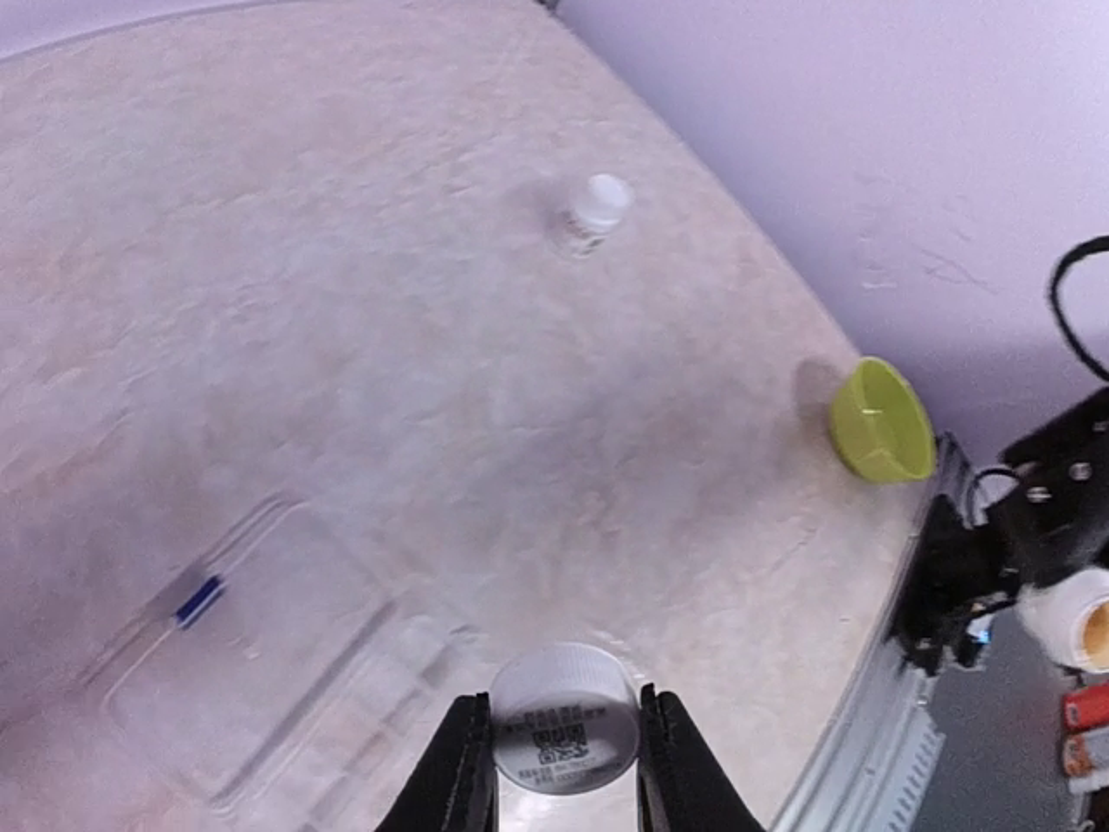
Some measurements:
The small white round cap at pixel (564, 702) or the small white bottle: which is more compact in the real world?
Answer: small white round cap
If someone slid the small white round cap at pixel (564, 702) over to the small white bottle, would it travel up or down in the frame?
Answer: up
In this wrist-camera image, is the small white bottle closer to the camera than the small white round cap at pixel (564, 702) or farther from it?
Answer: farther
